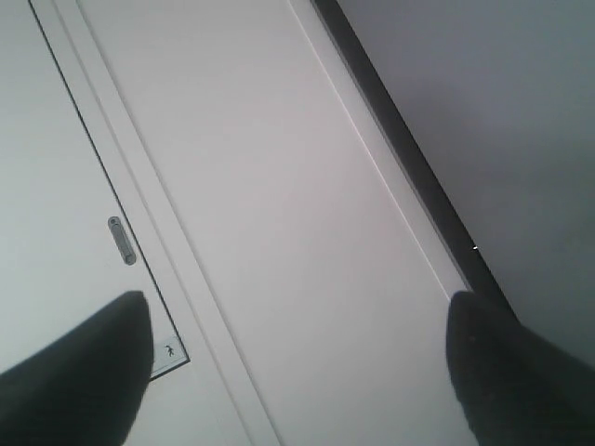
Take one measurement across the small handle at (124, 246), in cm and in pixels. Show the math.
Real span ~ 14.6 cm
Endpoints: (111, 216), (132, 264)
Span in pixels = sqrt((132 - 111)**2 + (264 - 216)**2) = 52 px
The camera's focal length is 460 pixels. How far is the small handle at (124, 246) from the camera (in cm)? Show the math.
Distance = focal length * real span / span in pixels = 460 * 14.6 / 52 = 129.2 cm
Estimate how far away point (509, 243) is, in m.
1.003
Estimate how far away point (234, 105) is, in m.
1.316
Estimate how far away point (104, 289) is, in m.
1.231
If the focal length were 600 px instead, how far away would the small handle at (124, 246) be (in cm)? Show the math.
Distance = focal length * real span / span in pixels = 600 * 14.6 / 52 = 168.5 cm
